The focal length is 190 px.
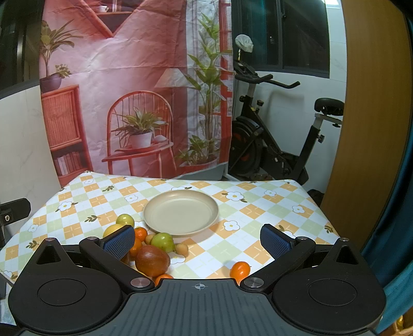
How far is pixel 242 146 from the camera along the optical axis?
147.4cm

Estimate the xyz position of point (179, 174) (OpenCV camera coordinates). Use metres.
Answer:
(-0.122, -0.042, 1.330)

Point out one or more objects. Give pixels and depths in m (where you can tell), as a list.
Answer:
- wooden door [366,128]
- beige plate [180,211]: 0.511 m
- checked tablecloth [258,207]: 0.531 m
- green apple [163,241]: 0.370 m
- red apple [152,260]: 0.312 m
- green fruit [124,220]

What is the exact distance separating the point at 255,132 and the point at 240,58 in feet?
2.822

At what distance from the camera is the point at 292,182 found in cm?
66.7

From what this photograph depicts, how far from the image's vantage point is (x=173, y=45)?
36.22 inches

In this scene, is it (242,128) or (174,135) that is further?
(242,128)

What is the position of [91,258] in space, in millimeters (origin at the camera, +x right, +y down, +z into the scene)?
(-45, 33, 68)

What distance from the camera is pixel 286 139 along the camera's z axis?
4.726 feet

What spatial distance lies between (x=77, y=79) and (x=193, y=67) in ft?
2.279

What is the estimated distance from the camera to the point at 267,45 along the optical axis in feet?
4.683

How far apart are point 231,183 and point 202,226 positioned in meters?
0.252

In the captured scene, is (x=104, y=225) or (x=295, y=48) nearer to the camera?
(x=104, y=225)

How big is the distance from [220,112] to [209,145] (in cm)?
25.5

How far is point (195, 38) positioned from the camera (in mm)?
972

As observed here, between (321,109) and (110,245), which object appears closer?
(110,245)

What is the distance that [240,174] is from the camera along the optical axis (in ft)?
5.259

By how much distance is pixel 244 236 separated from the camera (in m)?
0.430
